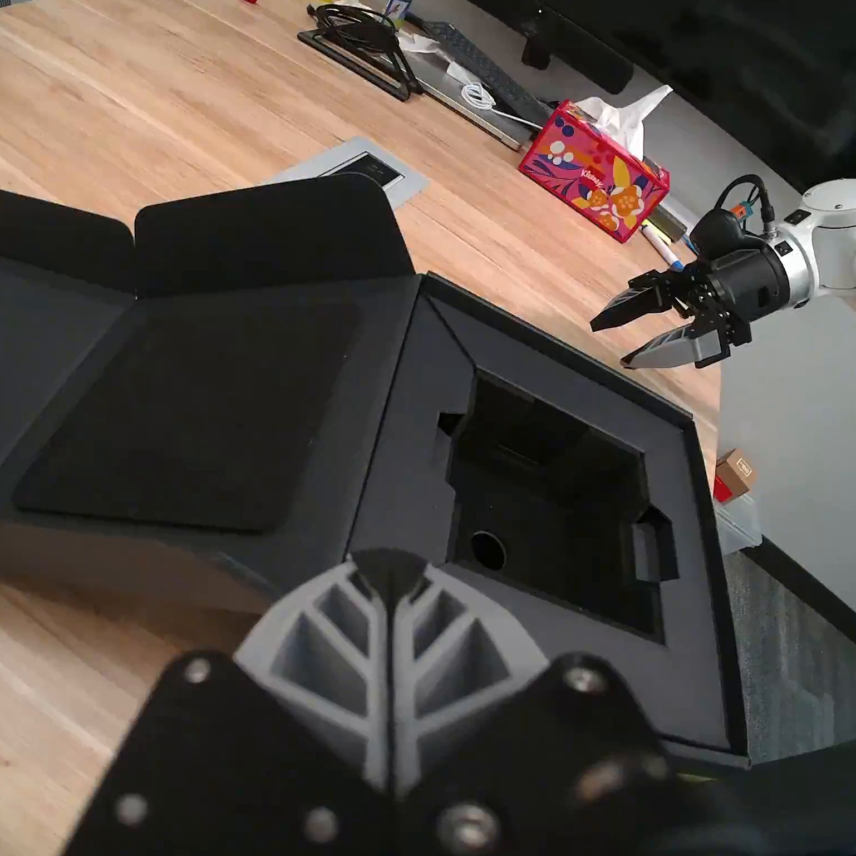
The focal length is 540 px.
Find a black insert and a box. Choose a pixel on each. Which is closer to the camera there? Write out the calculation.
Black insert: pixel (556, 519), depth ~ 36.8 cm
Box: pixel (610, 186), depth ~ 85.5 cm
Compare the depths: 36.8 < 85.5
Closer: black insert
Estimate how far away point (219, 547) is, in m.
0.20
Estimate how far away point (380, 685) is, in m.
0.08
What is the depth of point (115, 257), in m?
0.36
